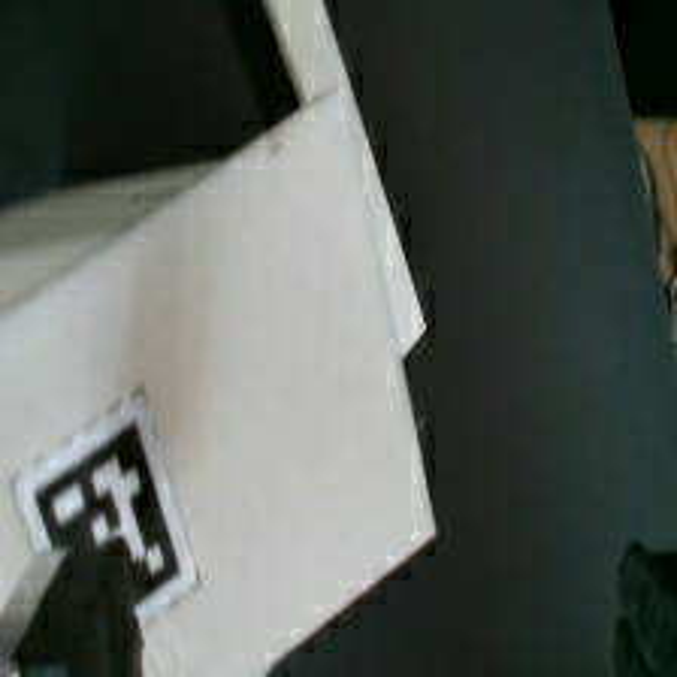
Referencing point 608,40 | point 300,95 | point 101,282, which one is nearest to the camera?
point 101,282

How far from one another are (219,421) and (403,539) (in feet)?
0.14

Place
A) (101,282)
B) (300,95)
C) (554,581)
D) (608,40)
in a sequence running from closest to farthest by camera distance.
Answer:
(101,282)
(300,95)
(608,40)
(554,581)

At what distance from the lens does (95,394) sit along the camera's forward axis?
3.44 inches

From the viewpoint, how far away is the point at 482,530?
30.7cm

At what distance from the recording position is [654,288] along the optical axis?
312mm

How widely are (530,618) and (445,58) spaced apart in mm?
216

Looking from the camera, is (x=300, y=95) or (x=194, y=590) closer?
(x=194, y=590)

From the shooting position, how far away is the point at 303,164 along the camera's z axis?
89 millimetres

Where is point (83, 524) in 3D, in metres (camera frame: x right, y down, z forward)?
(-0.049, 0.020, 0.091)

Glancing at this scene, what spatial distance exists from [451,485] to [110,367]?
24.3 cm

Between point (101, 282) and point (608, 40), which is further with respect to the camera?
point (608, 40)

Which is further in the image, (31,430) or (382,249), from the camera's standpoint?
(382,249)

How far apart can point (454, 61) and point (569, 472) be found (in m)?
0.17

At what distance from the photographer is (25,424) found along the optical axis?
0.09 metres

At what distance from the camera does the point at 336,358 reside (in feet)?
0.31

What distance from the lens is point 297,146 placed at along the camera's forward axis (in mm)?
88

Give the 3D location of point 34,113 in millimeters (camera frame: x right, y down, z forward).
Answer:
(-145, -58, 224)

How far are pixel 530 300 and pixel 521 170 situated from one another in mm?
45

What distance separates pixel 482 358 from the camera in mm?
290

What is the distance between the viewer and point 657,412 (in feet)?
1.07

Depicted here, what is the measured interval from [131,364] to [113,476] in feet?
0.04

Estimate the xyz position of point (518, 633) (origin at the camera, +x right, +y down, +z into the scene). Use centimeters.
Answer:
(11.9, 11.5, 32.5)
